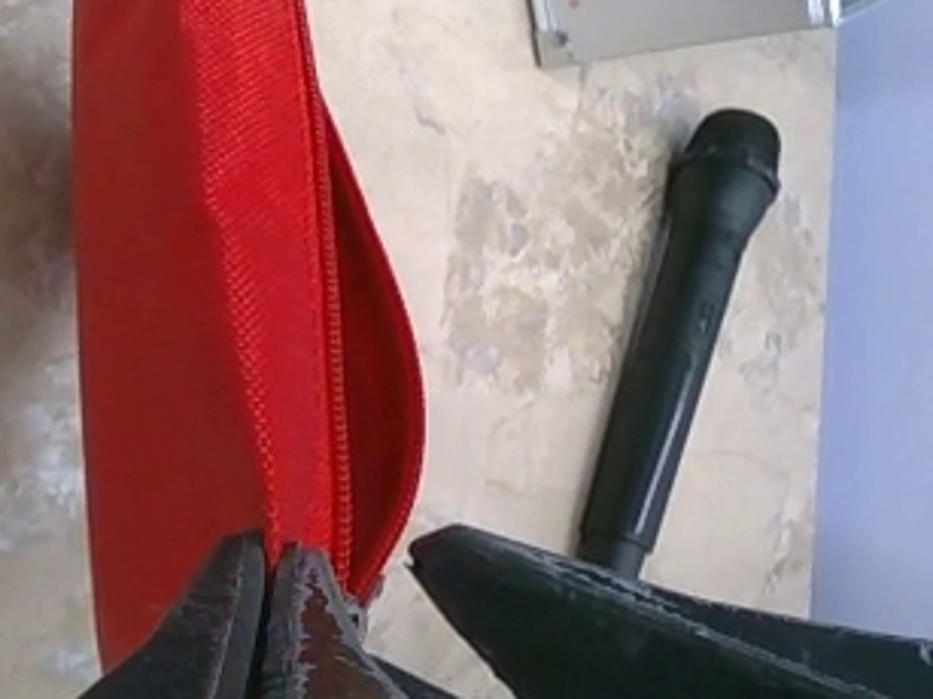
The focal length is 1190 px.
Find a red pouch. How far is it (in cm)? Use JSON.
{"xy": [250, 390], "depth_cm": 15.3}
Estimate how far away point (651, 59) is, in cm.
55.4
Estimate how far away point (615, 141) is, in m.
0.533
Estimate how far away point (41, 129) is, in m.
0.311
